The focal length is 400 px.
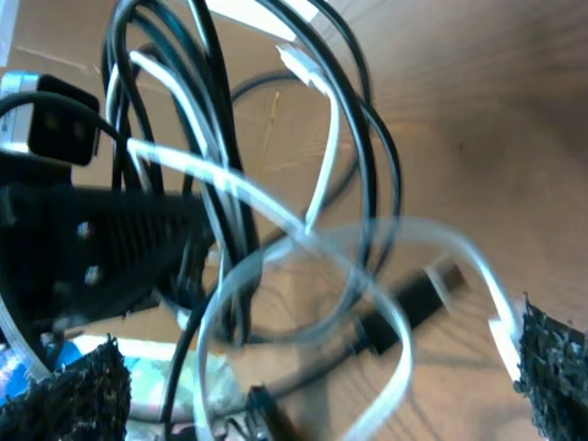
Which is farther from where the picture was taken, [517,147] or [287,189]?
[287,189]

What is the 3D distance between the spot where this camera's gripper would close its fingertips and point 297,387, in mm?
478

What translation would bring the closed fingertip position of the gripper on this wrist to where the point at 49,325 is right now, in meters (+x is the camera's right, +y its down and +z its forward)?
(-0.108, 0.011, 0.079)

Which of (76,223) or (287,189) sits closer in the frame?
(76,223)

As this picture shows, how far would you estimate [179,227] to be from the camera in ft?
0.616

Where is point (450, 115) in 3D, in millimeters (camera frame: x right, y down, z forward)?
(140, -94, 350)

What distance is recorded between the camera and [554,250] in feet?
0.751

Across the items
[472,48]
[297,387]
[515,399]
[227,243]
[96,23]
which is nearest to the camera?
[515,399]

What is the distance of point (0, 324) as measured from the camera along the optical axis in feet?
0.525

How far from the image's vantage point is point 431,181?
0.354 m

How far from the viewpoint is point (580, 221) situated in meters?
0.219

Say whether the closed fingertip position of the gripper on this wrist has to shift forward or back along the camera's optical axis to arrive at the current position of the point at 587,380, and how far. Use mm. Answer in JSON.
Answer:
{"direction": "back", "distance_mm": 26}

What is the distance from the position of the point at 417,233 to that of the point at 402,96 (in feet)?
0.551

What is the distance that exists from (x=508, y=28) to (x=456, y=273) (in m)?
0.196

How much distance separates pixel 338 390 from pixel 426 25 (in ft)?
1.328

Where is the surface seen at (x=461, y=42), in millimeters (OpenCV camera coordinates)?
(153, -163, 355)

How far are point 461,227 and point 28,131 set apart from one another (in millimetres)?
286

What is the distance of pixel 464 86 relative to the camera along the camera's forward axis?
0.338 metres

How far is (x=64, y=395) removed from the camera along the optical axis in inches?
2.97

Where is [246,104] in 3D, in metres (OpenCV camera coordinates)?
(-0.117, -0.290, 0.998)

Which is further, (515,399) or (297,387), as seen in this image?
(297,387)

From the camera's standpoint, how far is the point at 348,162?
0.525m

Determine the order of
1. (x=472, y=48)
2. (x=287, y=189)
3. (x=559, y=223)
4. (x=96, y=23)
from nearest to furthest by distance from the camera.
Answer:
(x=559, y=223)
(x=472, y=48)
(x=287, y=189)
(x=96, y=23)

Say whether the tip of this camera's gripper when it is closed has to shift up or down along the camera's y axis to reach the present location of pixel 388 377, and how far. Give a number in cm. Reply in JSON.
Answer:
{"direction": "down", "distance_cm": 10.6}

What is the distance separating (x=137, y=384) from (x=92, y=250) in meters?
0.907

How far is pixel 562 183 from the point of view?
233 millimetres

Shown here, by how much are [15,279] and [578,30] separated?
341mm
